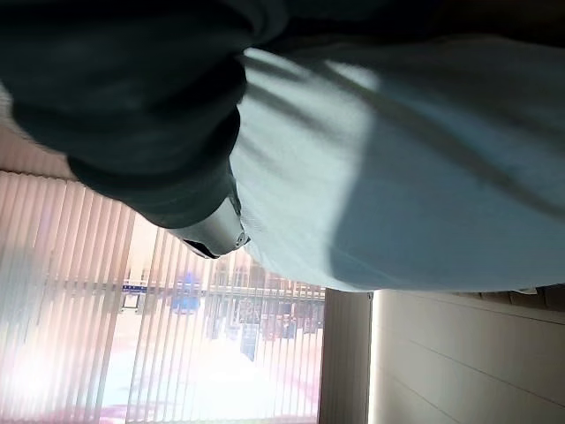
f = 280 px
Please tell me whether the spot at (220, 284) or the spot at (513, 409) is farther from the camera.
the spot at (220, 284)
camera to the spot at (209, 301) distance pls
1.73m
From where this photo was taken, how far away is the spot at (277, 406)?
1.73m
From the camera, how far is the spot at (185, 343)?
1.66m
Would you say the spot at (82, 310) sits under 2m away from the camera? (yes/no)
yes
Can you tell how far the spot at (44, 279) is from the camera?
1.51m
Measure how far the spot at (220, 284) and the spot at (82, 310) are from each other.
0.76m
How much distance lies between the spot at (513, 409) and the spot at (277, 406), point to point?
1.21m
